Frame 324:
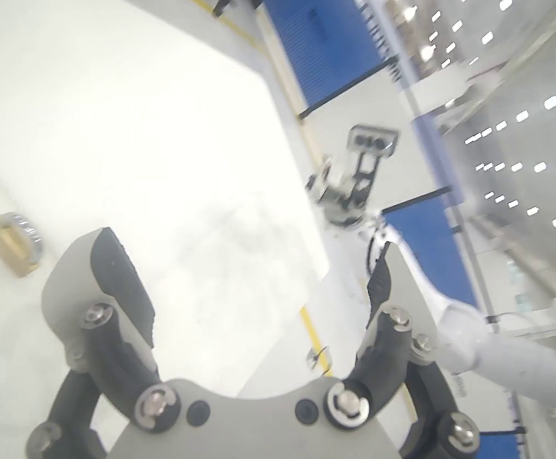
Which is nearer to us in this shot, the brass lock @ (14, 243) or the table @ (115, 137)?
Looks like the brass lock.
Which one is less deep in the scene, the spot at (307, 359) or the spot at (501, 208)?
Should be the spot at (307, 359).
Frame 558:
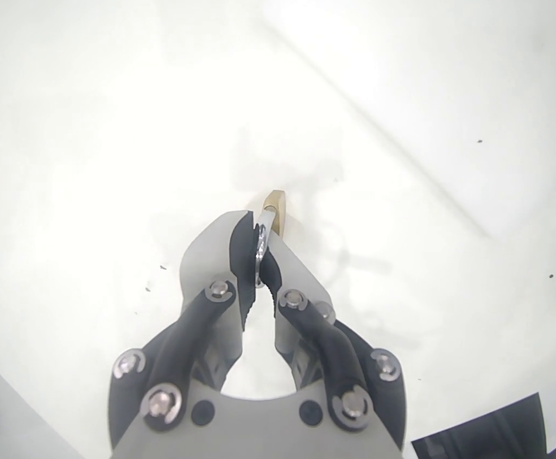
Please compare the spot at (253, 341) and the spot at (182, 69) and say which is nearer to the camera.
The spot at (182, 69) is the nearer one.
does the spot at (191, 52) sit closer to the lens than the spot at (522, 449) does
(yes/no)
yes
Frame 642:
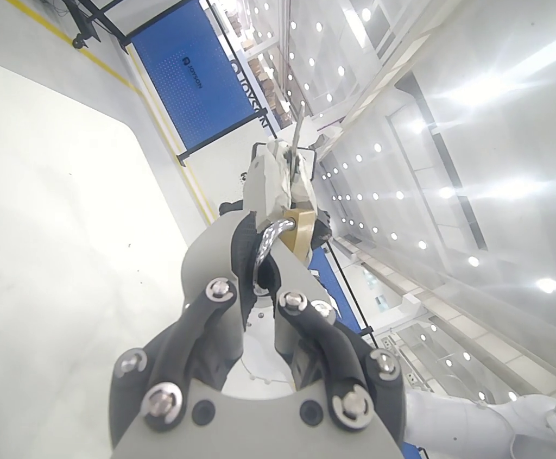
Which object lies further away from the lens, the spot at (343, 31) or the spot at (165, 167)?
The spot at (343, 31) is further away.
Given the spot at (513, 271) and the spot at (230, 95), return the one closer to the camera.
It looks like the spot at (230, 95) is nearer.
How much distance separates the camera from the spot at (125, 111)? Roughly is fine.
About 2.2 m.
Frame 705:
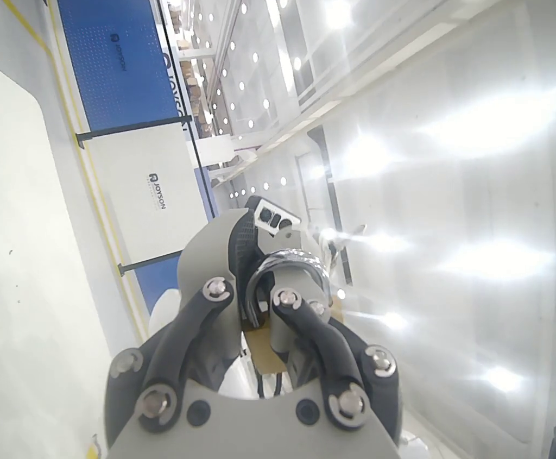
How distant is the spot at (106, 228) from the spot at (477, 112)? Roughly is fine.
The distance is about 4.2 m.
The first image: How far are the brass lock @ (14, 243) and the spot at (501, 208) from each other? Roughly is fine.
Approximately 6.3 m.
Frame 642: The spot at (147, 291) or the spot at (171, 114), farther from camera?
The spot at (171, 114) is farther.
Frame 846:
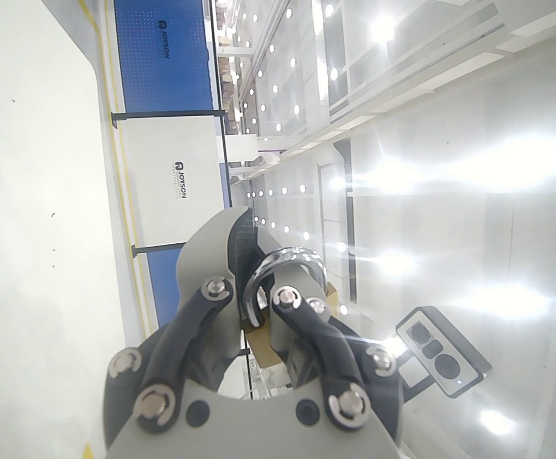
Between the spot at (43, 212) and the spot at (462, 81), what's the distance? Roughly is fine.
Just about 4.2 m.
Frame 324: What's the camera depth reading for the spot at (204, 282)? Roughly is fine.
Looks like 0.3 m.
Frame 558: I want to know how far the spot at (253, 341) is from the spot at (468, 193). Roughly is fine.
Straight line: 0.2 m.
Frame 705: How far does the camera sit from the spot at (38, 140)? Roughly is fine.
Roughly 0.4 m.
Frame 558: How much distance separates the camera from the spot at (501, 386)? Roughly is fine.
Estimated at 0.2 m.
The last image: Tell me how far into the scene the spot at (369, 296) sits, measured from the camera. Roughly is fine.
I'd estimate 4.9 m.
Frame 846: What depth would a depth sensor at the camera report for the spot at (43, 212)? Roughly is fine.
Around 0.3 m.
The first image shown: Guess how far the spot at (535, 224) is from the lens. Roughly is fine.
Around 4.6 m.
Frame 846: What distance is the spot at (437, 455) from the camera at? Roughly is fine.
Close to 3.9 m.
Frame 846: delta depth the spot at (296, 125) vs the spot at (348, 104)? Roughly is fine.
The spot at (296, 125) is farther by 1.8 m.
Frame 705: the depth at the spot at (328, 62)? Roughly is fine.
Around 4.4 m.
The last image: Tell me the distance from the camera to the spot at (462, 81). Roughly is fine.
Its depth is about 3.1 m.
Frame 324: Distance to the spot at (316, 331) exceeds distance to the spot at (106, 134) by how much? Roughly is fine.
Close to 1.8 m.
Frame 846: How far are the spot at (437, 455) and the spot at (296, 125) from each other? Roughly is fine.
The distance is about 7.1 m.
